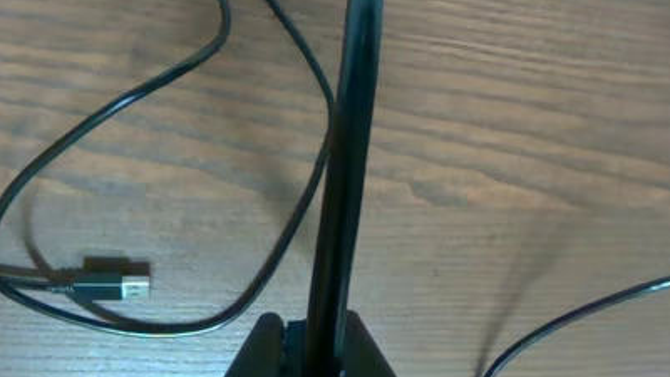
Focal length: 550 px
how far between the point at (324, 109) and the point at (344, 334)
(A) 5.2 cm
(B) 10.5 cm
(C) 21.1 cm
(D) 2.6 cm
(C) 21.1 cm
Could you check if the point at (516, 173) is closer to the camera than 50 cm?
(A) Yes
(B) No
(A) Yes
Guess how far the point at (324, 109) is from the lens.
(A) 13.1 cm
(B) 28.5 cm
(C) 62.0 cm
(B) 28.5 cm
Quick one: depth of the point at (344, 334)?
(A) 8.3 cm
(B) 12.0 cm
(A) 8.3 cm
The point at (47, 39) closer than the point at (449, 171)?
(A) No
(B) Yes
(B) Yes
Estimate how far from the lens the point at (389, 30) is.
(A) 7.4 cm
(B) 3.7 cm
(C) 14.8 cm
(D) 29.4 cm
(D) 29.4 cm
What distance is the point at (498, 71) from the camera at?
(A) 3.8 cm
(B) 7.7 cm
(C) 15.4 cm
(D) 31.0 cm
(D) 31.0 cm
What distance is there between the point at (498, 71) and the point at (389, 30)?
(A) 6.8 cm
(B) 18.4 cm
(C) 11.2 cm
(A) 6.8 cm
